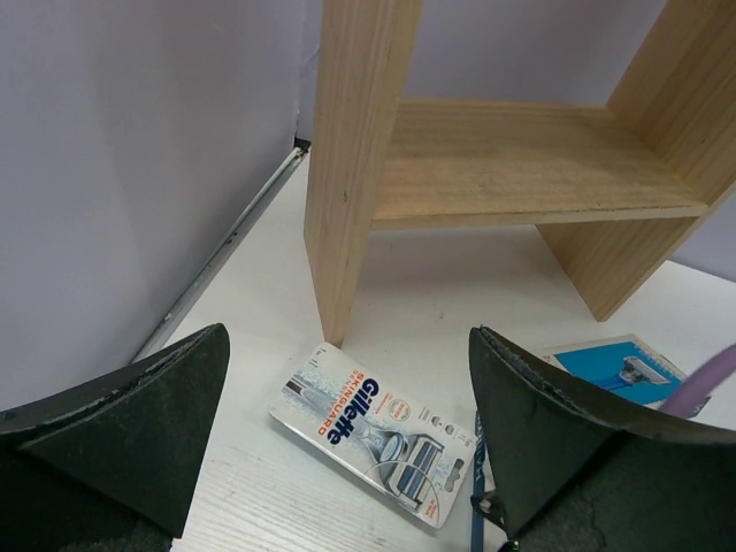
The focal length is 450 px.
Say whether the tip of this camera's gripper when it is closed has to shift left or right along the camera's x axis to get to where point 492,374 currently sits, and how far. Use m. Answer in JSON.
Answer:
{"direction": "right", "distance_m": 0.039}

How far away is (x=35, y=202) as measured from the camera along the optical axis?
0.314 m

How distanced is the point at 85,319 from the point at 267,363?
18.4cm

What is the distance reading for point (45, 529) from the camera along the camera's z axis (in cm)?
6.7

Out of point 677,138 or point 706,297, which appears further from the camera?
point 706,297

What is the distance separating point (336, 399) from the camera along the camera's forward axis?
0.468 m

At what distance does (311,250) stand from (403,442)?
26.5 centimetres

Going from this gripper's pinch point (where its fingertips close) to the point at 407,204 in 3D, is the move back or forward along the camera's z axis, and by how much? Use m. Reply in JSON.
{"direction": "forward", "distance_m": 0.239}

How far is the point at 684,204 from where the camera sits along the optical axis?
463 mm

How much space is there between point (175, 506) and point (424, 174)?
14.27 inches

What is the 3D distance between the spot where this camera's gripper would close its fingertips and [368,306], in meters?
0.433

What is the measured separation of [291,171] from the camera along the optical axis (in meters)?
0.763

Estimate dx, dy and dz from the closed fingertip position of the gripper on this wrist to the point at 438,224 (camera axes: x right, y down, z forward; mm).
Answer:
(68, -66, 243)

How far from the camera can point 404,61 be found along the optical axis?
272 millimetres

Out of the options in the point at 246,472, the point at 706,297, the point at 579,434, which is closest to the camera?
the point at 579,434

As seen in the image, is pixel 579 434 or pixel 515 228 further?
pixel 515 228

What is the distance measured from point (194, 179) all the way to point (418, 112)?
26.5cm

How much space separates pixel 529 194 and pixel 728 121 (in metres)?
0.219

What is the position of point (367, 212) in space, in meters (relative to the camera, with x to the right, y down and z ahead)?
(0.002, -0.055, 0.363)

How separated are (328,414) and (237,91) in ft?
1.291

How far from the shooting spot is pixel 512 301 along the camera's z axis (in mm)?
627

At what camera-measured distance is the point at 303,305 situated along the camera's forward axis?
0.567m

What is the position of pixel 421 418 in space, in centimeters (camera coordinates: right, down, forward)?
(5.8, 14.3, 47.2)

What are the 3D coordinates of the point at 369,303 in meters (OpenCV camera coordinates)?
(0.005, 0.028, 0.586)

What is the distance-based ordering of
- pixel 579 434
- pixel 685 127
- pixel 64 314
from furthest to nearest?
pixel 685 127 → pixel 64 314 → pixel 579 434

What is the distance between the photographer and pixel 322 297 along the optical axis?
536mm
